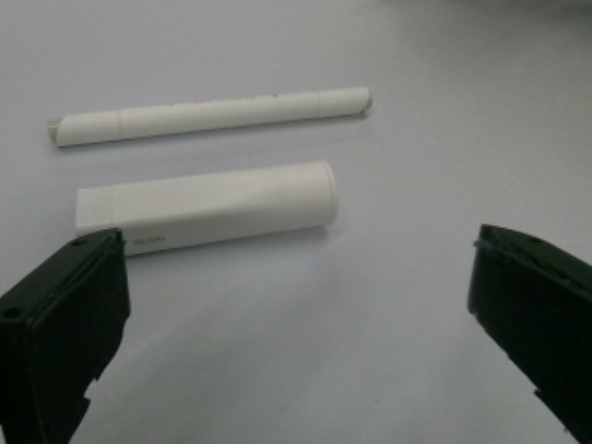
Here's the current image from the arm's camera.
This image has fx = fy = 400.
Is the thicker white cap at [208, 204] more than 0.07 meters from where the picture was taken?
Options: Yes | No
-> Yes
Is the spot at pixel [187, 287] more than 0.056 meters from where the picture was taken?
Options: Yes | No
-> Yes
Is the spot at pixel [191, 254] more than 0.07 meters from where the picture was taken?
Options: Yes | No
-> Yes
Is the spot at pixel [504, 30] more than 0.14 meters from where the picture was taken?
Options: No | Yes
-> Yes
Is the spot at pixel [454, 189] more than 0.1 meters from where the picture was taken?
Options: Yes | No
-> Yes
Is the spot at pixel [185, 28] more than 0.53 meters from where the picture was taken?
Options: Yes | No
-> No
